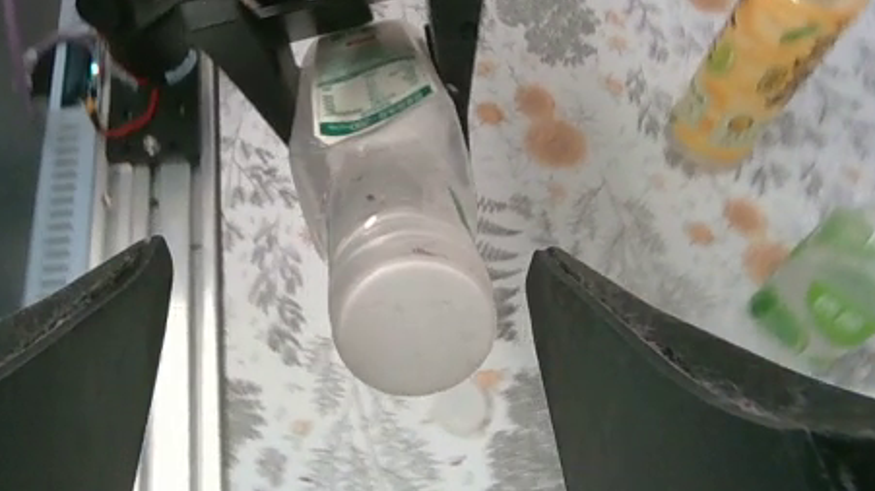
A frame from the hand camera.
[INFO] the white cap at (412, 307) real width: 4 cm.
